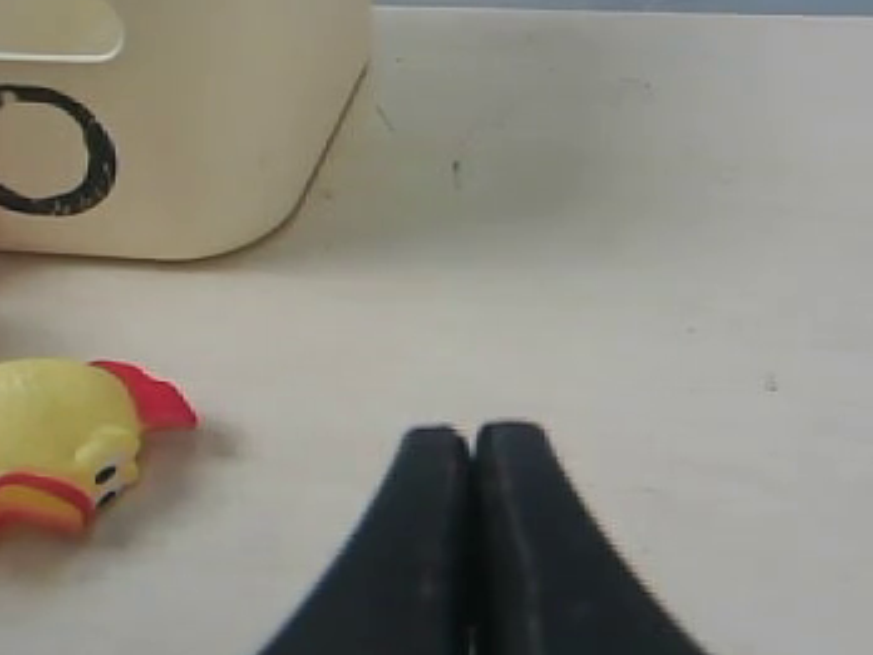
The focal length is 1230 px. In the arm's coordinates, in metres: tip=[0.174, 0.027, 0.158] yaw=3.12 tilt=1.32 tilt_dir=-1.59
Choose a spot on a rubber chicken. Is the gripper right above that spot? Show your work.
Rubber chicken: at (28, 442)
Spot straight below the gripper: below the picture
Gap right in the picture ~ -0.124 m
Gap up in the picture ~ 0.165 m
Picture right, in the arm's axes = (cos(yaw), sin(yaw)) = (cos(3.12), sin(3.12)) = (-1.000, 0.022)
Picture up, in the arm's axes = (-sin(yaw), cos(yaw)) = (-0.022, -1.000)
Move = gap right * picture right + gap up * picture up = -0.124 * (-1.000, 0.022) + 0.165 * (-0.022, -1.000) = (0.120, -0.168) m
Goal = tip + move = (0.174, 0.027) + (0.120, -0.168) = (0.294, -0.141) m
Distance to move = sqrt(0.120**2 + (-0.168)**2) = 0.206 m
Lined up (within 0.02 m)? 0.206 >= 0.02, so no
